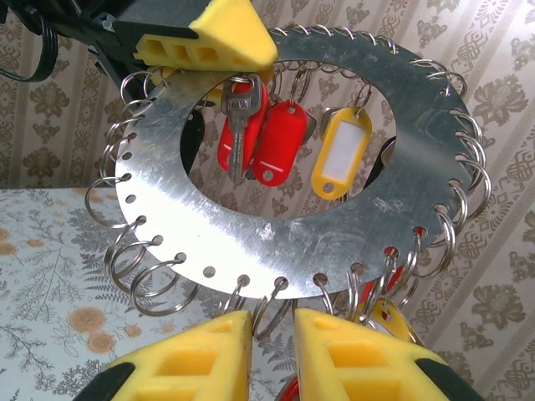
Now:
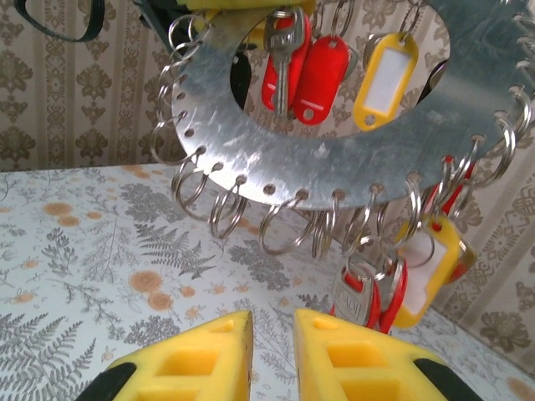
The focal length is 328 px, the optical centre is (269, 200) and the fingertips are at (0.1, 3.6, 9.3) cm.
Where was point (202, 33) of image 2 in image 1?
[158, 90]
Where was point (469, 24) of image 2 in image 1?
[413, 113]
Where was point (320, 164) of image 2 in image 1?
[264, 248]
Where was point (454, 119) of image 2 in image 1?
[398, 209]
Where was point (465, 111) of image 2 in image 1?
[408, 201]
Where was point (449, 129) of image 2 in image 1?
[393, 219]
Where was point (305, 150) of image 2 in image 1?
[250, 230]
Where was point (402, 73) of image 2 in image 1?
[357, 144]
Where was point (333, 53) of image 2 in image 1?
[292, 118]
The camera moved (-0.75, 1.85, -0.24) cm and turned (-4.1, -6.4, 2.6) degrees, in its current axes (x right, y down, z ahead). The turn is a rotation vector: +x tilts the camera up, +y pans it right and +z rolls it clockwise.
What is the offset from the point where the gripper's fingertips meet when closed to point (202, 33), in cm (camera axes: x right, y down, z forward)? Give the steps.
Match in image 1: (158, 90)
Lens distortion: small
With the camera's turn undone = (158, 90) rotated by (4.1, 6.4, -2.6) degrees = (190, 72)
Shift in y = 72 - 33 = 39 px
Pixels from centre = 72 - 200 = -128 px
Depth = (focal length * move down - pixels from centre * move ahead) / shift = (328 * 1.85 - (-128) * (-0.24)) / 39 = (606.8 - 30.72) / 39 = 576.08 / 39 = 14.8 cm
Right of the camera = (x - centre x) * depth / focal length = (202 - 269) * 14.8 / 328 = -3.0 cm
Down from the camera = (y - centre y) * depth / focal length = (33 - 200) * 14.8 / 328 = -7.5 cm
Offset = (right, down, depth) - fingertips = (-3.0, -7.5, 14.8) - (0.1, 3.6, 9.3) = (-3.1, -11.1, 5.5) cm
Between the fingers? no
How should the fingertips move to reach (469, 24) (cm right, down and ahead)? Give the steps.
Match in image 1: (413, 113)
Lens distortion: small
With the camera's turn undone = (413, 113) rotated by (4.1, 6.4, -2.6) degrees = (458, 73)
Shift in y = 73 - 24 = 49 px
Pixels from centre = 73 - 200 = -127 px
Depth = (focal length * move down - pixels from centre * move ahead) / shift = (328 * 1.85 - (-127) * (-0.24)) / 49 = (606.8 - 30.48) / 49 = 576.32 / 49 = 11.8 cm
Right of the camera = (x - centre x) * depth / focal length = (469 - 269) * 11.8 / 328 = 7.2 cm
Down from the camera = (y - centre y) * depth / focal length = (24 - 200) * 11.8 / 328 = -6.3 cm
Offset = (right, down, depth) - fingertips = (7.2, -6.3, 11.8) - (0.1, 3.6, 9.3) = (7.1, -9.9, 2.5) cm
Between the fingers? no
